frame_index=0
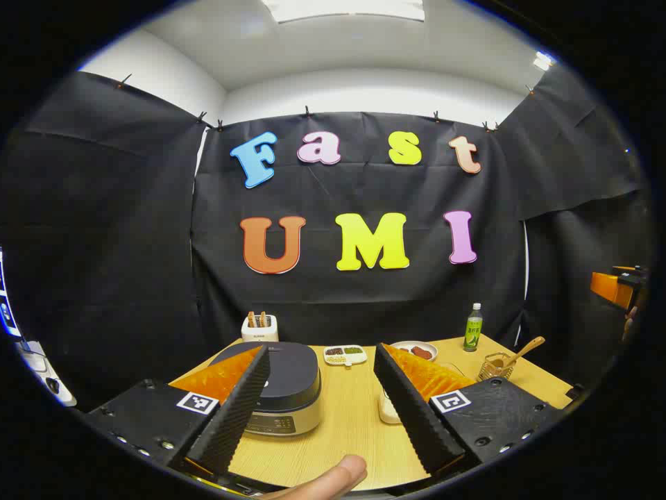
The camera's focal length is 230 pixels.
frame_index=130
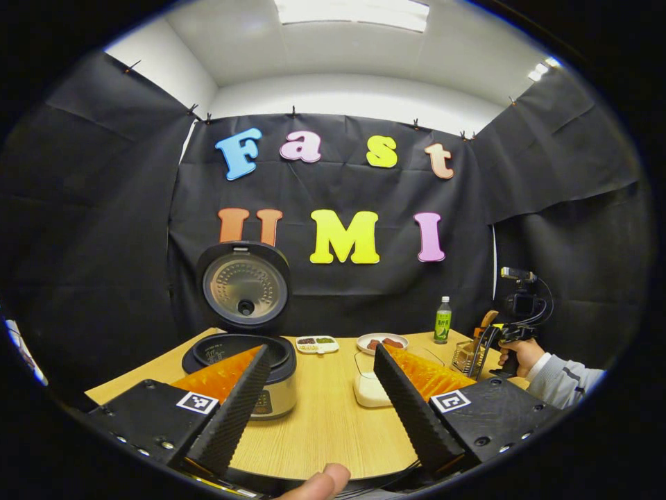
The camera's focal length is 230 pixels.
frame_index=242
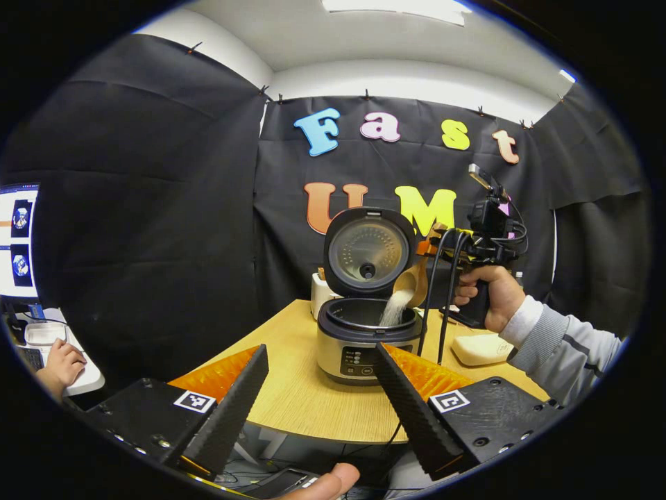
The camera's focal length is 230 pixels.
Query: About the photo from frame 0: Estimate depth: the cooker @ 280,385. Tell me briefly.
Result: Depth: 29.3 centimetres.
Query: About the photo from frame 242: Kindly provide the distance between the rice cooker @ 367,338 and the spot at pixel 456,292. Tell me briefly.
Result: Somewhere around 16.8 centimetres.
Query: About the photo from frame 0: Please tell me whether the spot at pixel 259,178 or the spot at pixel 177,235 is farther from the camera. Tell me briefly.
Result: Probably the spot at pixel 259,178.
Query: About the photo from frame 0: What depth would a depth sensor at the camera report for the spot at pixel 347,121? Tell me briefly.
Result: About 105.6 centimetres from the camera.
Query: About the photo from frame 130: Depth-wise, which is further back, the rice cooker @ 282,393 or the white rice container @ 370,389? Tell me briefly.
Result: The white rice container is further away.
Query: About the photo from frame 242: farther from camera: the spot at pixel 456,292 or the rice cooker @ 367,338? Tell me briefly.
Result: The rice cooker @ 367,338.
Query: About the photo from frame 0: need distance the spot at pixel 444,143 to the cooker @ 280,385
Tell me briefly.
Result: Roughly 142.7 centimetres.
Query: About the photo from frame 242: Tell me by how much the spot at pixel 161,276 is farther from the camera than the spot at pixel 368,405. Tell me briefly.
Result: Close to 33.9 centimetres.
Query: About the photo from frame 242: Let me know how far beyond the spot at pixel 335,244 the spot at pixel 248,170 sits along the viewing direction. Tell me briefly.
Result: Looks like 47.9 centimetres.
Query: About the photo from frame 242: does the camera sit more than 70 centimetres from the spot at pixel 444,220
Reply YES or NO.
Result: YES
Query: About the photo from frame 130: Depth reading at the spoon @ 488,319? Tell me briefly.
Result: Maybe 44.5 centimetres.
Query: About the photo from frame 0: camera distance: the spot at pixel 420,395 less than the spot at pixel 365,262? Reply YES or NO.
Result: YES
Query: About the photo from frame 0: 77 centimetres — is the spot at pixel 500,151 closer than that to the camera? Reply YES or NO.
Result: NO
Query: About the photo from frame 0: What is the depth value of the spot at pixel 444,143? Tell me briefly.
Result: Close to 104.1 centimetres.
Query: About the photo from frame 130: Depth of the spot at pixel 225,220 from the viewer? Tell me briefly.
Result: 99.9 centimetres or so.
